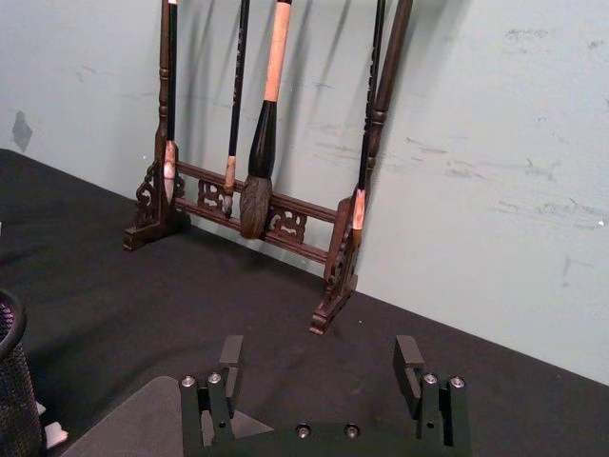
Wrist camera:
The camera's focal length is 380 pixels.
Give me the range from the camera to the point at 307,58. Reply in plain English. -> The estimated depth of the point at 307,58 from the camera is 39.1 cm.
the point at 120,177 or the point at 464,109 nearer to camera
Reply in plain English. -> Of the point at 120,177 and the point at 464,109, the camera is closer to the point at 464,109.
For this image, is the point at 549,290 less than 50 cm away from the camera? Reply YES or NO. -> YES
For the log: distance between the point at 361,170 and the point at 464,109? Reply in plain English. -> From the point at 361,170 to the point at 464,109 it is 10.9 cm.
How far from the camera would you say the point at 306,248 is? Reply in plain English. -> Measured from the camera, the point at 306,248 is 39.1 cm away.
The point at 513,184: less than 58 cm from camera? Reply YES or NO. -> YES
